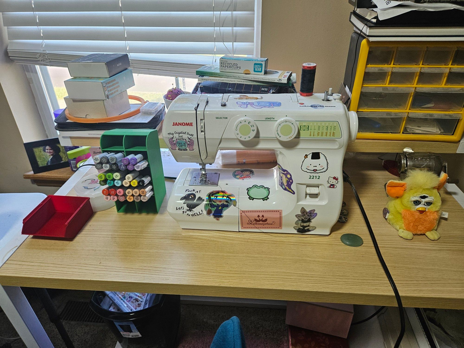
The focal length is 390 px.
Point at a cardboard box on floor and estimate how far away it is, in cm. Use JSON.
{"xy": [320, 317], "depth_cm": 98.7}
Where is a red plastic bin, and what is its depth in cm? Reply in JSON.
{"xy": [58, 216], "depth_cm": 81.8}
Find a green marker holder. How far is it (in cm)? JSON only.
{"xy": [149, 153], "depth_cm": 78.0}
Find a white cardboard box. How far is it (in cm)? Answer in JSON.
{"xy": [98, 106], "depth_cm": 89.9}
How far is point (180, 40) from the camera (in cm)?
105.4
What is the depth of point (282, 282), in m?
0.662
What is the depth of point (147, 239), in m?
0.757
